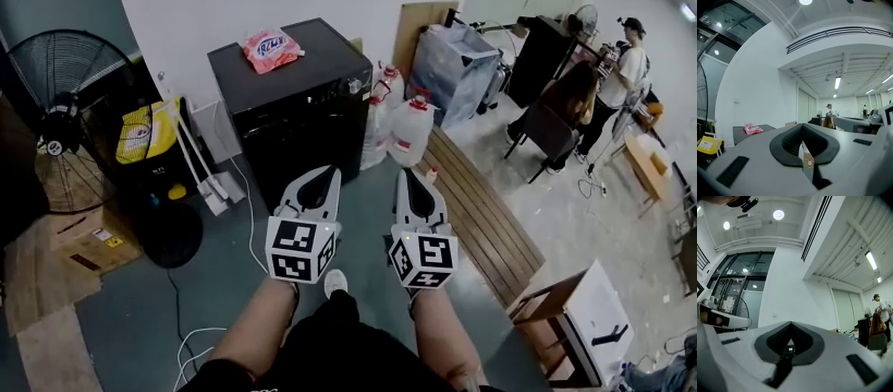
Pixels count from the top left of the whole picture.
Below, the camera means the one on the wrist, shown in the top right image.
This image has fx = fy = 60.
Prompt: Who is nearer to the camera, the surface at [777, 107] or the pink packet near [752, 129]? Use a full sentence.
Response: Looking at the surface at [777, 107] and the pink packet near [752, 129], the camera sits closer to the pink packet near [752, 129].

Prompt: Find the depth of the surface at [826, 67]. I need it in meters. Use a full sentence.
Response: Measured from the camera, the surface at [826, 67] is 1.725 m away.

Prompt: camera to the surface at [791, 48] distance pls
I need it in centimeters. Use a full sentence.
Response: The z-distance from the camera to the surface at [791, 48] is 185.9 cm.

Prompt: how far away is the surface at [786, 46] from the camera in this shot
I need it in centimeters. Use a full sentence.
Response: The camera sees the surface at [786, 46] at a depth of 207.7 cm.

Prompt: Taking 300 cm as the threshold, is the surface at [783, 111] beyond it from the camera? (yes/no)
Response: No.

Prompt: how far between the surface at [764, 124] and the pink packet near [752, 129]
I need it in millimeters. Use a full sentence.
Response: The segment joining the surface at [764, 124] and the pink packet near [752, 129] has a length of 375 mm.

